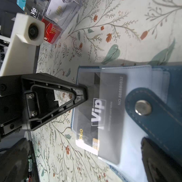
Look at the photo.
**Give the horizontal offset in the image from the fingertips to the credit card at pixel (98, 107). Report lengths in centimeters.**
Right by 1.5 centimeters.

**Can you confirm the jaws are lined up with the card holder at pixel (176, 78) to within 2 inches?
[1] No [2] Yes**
[1]

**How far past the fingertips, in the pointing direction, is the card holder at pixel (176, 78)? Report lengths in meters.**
0.010 meters.

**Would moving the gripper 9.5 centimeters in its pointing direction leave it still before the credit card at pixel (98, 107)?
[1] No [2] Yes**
[1]

